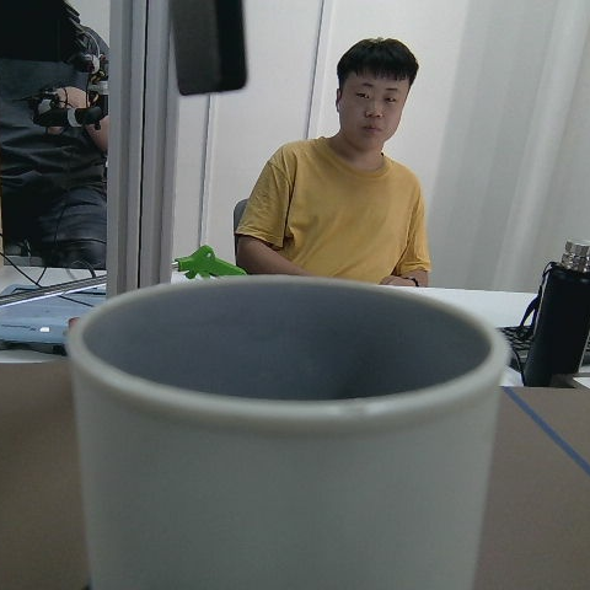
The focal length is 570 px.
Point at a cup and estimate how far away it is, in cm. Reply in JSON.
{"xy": [285, 430], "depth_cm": 8.1}
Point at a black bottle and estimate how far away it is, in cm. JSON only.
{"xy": [572, 288], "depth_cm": 79.5}
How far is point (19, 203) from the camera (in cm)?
148.6
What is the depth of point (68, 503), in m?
0.403
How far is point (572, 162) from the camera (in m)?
2.137
